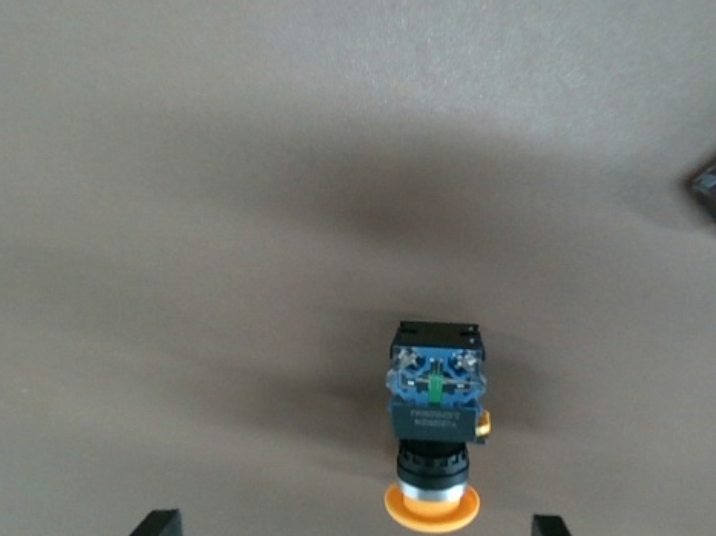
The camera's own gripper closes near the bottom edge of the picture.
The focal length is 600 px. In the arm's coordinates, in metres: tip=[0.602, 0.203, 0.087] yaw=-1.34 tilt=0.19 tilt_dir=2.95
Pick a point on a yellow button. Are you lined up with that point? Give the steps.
Yellow button: pixel (436, 418)
Where the gripper would land: (383, 421)
Error right in the picture ≈ 0.019 m
Error up in the picture ≈ 0.002 m
Picture right, in the arm's axes = (cos(yaw), sin(yaw)) = (cos(-1.34), sin(-1.34)) = (0.229, -0.973)
Picture up, in the arm's axes = (-sin(yaw), cos(yaw)) = (0.973, 0.229)
Move = error right × picture right + error up × picture up = 0.019 × (0.229, -0.973) + 0.002 × (0.973, 0.229) = (0.006, -0.018) m
Target = tip + move = (0.602, 0.203) + (0.006, -0.018) = (0.608, 0.185) m
Length of the move = √(0.006² + (-0.018)²) = 0.019 m
Lined up (within 0.02 m)? 0.019 < 0.02, so yes
